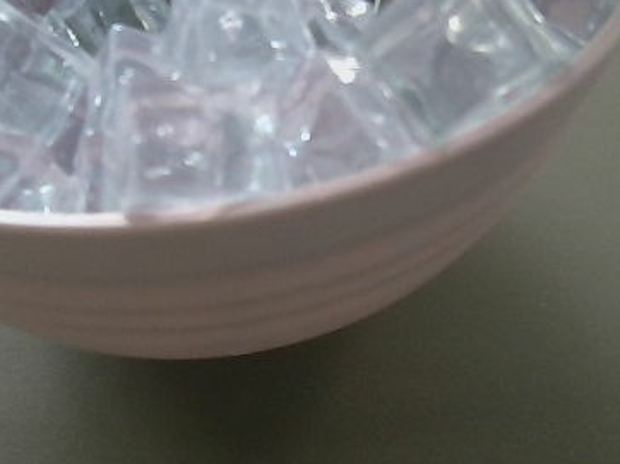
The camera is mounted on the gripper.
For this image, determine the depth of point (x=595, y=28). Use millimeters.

162 mm.

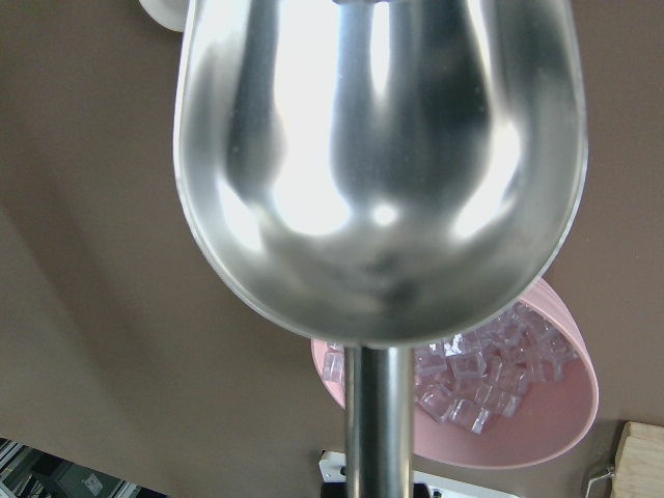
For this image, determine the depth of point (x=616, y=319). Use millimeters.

370 mm.

